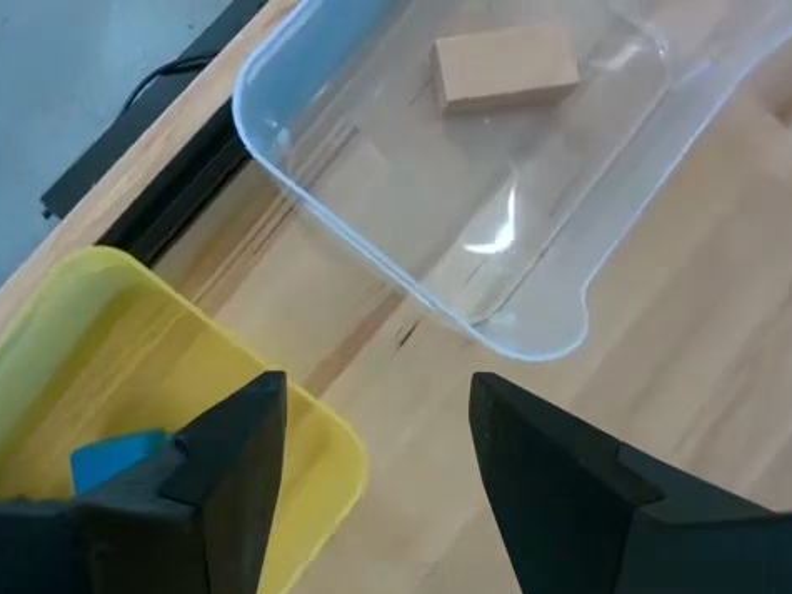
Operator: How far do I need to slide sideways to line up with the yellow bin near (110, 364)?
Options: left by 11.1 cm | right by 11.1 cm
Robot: left by 11.1 cm
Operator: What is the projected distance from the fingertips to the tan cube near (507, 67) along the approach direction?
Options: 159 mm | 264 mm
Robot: 159 mm
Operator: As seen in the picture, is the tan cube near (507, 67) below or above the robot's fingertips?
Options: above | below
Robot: above
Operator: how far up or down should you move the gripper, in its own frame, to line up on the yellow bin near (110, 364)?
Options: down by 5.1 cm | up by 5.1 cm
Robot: down by 5.1 cm
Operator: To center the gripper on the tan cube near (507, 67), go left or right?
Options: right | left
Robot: right
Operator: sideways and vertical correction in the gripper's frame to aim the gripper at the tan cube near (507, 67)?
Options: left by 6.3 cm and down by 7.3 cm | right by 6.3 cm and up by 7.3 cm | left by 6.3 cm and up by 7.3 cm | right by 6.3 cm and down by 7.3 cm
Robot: right by 6.3 cm and up by 7.3 cm
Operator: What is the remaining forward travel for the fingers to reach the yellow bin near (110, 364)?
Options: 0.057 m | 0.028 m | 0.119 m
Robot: 0.119 m
